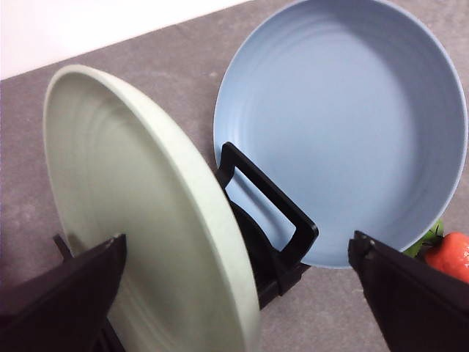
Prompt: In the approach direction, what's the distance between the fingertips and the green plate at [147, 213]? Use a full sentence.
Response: The approach-axis offset between the TCP and the green plate at [147, 213] is 0.048 metres.

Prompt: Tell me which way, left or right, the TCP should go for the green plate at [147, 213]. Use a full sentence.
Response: The side of the gripper that the green plate at [147, 213] is on is the left.

